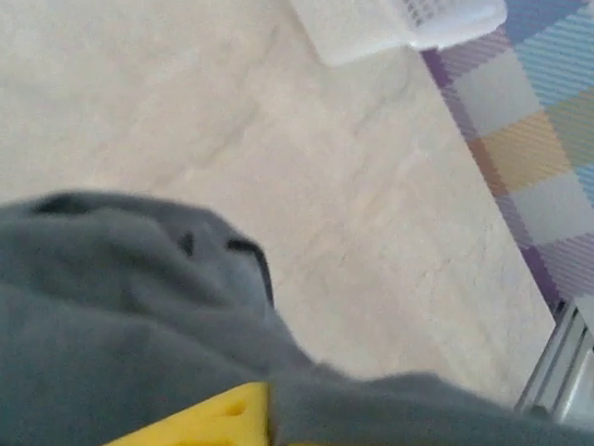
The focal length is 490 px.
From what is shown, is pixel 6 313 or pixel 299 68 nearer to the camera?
pixel 6 313

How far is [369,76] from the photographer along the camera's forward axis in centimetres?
53.7

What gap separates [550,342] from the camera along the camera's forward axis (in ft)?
2.085

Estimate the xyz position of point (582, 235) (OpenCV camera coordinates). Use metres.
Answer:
(0.378, 0.017, 0.670)

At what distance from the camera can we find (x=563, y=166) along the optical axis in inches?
25.68

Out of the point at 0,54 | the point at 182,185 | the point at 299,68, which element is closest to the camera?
the point at 0,54

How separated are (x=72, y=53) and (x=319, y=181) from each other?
219 millimetres

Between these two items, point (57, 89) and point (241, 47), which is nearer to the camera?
point (57, 89)

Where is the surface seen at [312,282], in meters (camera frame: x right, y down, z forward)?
(0.012, 0.047, 0.394)

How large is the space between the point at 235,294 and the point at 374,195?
9.40 inches

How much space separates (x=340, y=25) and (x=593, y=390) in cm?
58.4

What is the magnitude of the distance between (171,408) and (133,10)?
293 mm

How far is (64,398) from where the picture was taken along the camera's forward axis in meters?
0.177

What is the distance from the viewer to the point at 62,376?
0.179 meters

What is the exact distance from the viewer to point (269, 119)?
41.5 centimetres

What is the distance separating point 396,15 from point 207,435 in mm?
381

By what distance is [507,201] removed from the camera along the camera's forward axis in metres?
0.713

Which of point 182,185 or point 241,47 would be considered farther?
point 241,47

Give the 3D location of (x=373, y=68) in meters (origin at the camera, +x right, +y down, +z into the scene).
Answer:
(0.084, -0.170, 0.547)

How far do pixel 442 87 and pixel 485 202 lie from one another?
7.37 inches

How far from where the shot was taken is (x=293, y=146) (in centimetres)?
42.5

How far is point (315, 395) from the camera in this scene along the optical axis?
0.078 metres

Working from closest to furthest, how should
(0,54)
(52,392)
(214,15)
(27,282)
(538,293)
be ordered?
(52,392) < (27,282) < (0,54) < (214,15) < (538,293)
